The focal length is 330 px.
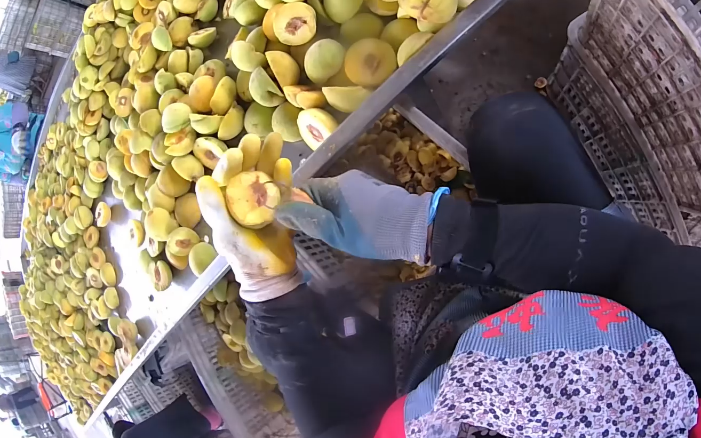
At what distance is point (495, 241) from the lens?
24.6cm

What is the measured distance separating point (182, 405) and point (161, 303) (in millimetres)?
613

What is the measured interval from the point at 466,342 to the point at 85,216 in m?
0.95

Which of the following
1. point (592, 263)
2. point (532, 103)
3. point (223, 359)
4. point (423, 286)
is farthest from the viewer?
point (223, 359)

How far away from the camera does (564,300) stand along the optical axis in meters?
0.21

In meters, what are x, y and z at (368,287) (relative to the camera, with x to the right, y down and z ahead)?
(0.035, 0.139, 0.653)

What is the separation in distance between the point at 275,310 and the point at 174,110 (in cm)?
34.8

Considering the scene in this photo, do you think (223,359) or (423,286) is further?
(223,359)

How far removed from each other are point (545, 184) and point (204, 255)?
0.48 metres

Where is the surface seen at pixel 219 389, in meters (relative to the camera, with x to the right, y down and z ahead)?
(-0.351, 0.463, 0.747)

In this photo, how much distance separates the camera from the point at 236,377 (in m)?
0.83

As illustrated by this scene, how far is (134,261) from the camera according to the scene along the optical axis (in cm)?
62.0

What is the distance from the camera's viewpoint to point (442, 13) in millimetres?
287

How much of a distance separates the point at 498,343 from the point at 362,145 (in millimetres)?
516

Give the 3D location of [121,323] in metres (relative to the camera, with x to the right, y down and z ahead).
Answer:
(-0.544, 0.262, 0.613)

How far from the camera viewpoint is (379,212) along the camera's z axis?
273 mm

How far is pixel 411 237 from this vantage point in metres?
0.27

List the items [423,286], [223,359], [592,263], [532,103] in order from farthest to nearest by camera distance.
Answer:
[223,359] > [423,286] > [532,103] > [592,263]

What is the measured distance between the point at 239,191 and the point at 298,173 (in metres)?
0.09

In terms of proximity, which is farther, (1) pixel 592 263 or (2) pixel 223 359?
(2) pixel 223 359

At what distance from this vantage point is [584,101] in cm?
51.2

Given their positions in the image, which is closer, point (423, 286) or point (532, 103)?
point (532, 103)

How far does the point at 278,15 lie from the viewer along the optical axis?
0.36 m
